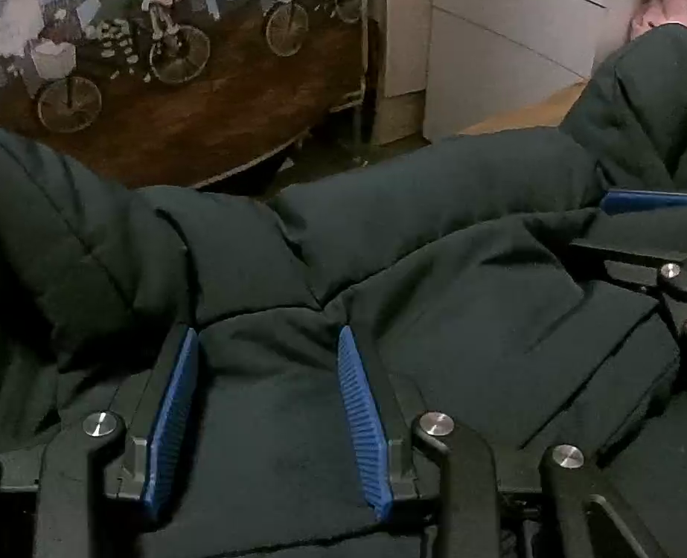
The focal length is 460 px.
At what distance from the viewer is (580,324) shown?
125 millimetres

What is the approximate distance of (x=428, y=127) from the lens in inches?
42.31

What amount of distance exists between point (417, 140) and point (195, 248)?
3.443ft

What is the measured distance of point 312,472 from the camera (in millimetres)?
94

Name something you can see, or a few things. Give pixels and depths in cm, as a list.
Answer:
- white drawer cabinet (516, 18): 69.1 cm
- large black puffer jacket (24, 256): 10.4 cm

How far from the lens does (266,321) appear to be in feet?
0.422

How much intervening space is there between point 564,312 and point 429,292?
4.4 centimetres

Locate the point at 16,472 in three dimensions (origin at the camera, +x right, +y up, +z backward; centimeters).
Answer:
(-5.5, -3.7, -6.1)

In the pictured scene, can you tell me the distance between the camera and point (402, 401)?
0.091 m

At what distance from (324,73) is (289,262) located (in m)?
0.744

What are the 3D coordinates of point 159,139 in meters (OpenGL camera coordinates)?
(-0.280, 0.212, -0.642)

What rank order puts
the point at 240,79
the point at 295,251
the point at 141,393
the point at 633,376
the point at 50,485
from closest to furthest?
the point at 50,485 < the point at 141,393 < the point at 633,376 < the point at 295,251 < the point at 240,79

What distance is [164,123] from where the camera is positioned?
2.065 ft

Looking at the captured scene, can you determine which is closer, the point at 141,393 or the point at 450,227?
the point at 141,393

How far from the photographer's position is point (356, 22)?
2.560 feet

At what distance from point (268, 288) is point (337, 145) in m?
0.954

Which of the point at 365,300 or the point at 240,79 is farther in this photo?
the point at 240,79

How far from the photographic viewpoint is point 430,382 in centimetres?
12.4
